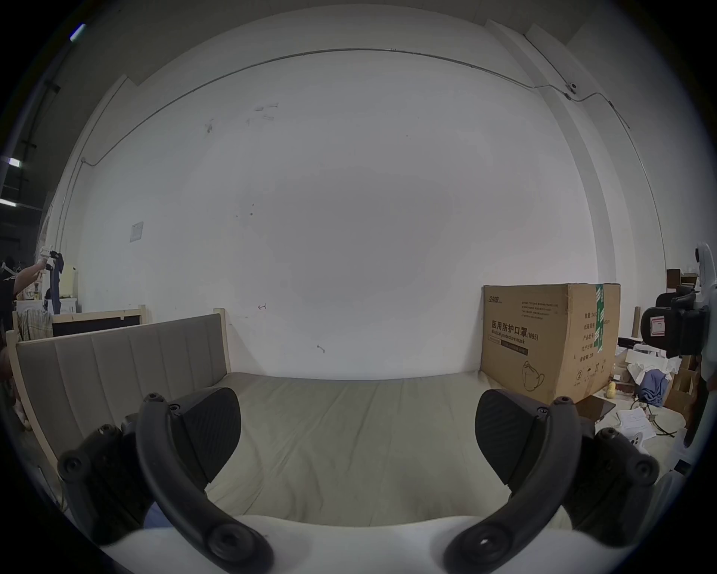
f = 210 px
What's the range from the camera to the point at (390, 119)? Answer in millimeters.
1107mm from the camera.

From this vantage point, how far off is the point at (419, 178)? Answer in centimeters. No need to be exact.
Depth: 110cm.

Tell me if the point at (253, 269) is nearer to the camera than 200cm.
yes

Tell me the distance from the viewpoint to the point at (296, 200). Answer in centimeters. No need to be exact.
110cm from the camera.

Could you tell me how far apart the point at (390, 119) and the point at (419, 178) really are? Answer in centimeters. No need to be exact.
Roughly 49cm in a straight line.

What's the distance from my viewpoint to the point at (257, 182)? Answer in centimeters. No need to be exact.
About 110cm from the camera.

